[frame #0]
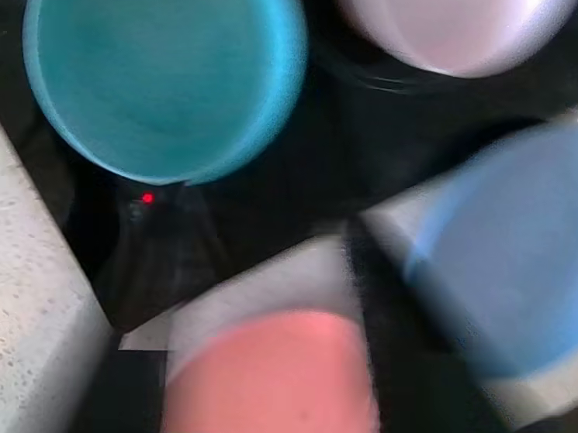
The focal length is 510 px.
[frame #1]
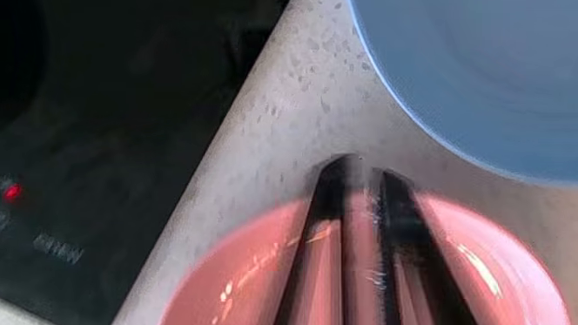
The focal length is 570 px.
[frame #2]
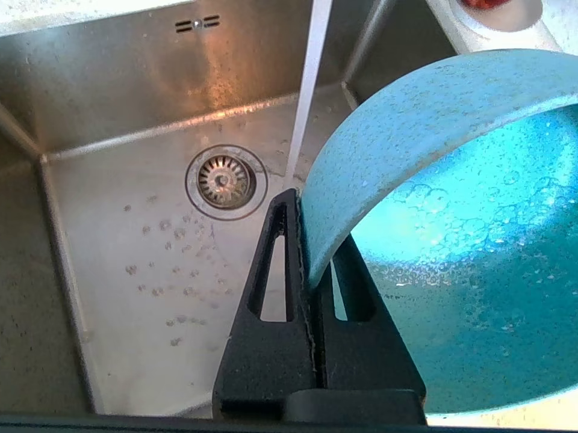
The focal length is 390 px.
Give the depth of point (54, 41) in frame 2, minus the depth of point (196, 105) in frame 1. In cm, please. 12.7 centimetres
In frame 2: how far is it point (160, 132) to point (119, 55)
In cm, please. around 14.8 centimetres
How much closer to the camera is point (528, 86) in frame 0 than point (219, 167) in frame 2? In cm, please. 17.8 centimetres
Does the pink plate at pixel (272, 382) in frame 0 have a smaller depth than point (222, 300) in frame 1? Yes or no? no
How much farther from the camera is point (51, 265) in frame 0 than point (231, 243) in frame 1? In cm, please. 4.5 centimetres
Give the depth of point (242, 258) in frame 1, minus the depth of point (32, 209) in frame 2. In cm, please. -18.9 centimetres
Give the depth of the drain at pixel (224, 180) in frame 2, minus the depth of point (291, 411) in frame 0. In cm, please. 17.5 centimetres
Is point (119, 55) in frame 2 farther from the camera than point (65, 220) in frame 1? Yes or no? yes
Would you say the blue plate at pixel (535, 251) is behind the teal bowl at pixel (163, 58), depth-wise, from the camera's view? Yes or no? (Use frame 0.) yes
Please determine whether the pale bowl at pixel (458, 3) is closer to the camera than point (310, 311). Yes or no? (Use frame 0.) yes
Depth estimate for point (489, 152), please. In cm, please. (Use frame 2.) around 15.1 centimetres
